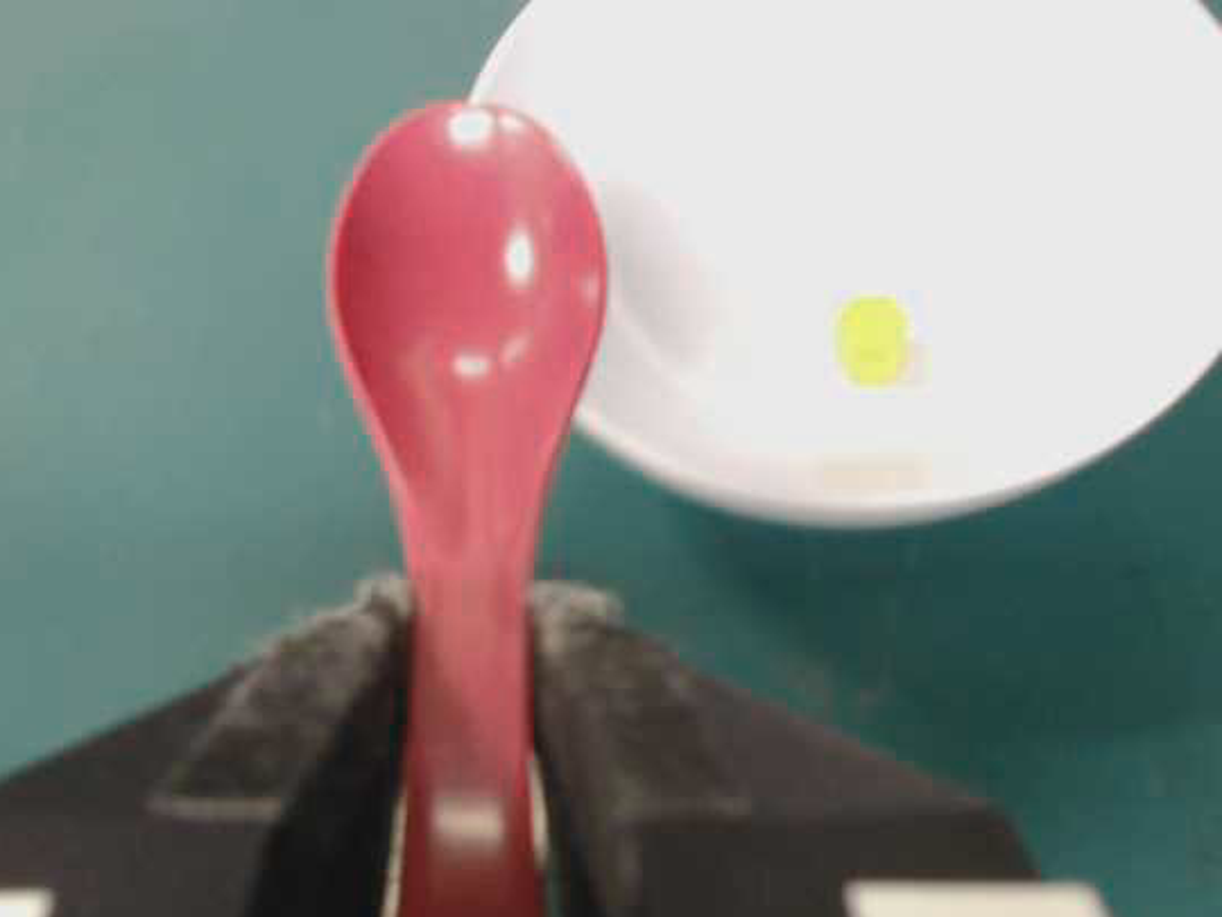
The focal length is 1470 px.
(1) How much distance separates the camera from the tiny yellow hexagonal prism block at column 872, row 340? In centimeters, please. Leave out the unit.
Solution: 31.1
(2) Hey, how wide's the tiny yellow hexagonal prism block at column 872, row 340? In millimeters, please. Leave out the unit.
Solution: 15
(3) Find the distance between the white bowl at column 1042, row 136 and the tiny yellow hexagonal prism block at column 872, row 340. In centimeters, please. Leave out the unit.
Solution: 6.6
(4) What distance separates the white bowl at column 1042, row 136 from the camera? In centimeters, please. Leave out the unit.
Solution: 32.7
